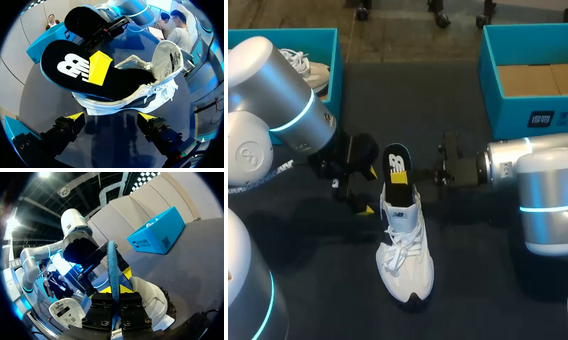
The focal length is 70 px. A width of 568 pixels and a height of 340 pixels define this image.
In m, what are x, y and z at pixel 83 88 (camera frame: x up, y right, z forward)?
(-0.004, -0.030, 0.076)

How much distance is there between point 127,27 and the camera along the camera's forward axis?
1.606 feet

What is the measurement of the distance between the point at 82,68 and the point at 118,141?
0.612 feet

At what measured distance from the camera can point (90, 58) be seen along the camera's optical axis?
88mm

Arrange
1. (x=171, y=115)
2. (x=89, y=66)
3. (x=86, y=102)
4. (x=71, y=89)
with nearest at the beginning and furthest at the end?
(x=71, y=89), (x=89, y=66), (x=86, y=102), (x=171, y=115)

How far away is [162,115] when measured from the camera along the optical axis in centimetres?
17.9

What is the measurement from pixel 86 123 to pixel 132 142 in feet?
0.439

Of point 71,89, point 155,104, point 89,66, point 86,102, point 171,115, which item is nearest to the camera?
point 71,89

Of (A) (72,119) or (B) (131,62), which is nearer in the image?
(A) (72,119)

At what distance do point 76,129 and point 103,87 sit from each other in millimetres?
64

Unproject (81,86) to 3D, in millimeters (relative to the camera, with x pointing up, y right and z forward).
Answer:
(-1, -32, 74)

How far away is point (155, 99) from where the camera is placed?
5.98 inches

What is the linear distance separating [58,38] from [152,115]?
483 millimetres

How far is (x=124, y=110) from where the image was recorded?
191mm

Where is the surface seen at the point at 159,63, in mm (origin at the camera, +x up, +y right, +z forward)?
(40, 85, 109)

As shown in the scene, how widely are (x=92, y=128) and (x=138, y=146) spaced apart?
138 mm

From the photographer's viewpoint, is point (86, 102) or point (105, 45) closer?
point (105, 45)

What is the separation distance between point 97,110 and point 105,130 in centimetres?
6.1

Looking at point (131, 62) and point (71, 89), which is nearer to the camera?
point (71, 89)

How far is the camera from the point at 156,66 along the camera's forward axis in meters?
0.118

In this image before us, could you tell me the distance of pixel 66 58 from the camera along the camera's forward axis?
63 millimetres

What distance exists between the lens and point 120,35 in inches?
15.35

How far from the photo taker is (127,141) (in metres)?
0.151
